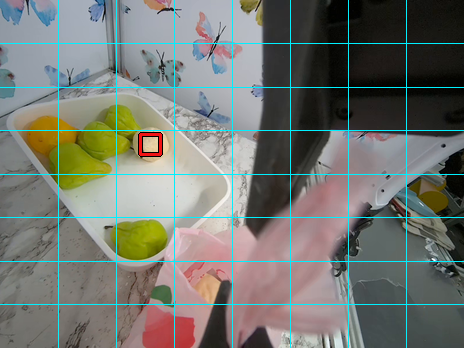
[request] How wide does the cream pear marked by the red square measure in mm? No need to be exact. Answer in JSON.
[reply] {"value_mm": 72}
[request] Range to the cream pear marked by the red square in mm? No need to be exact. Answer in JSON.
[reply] {"value_mm": 408}
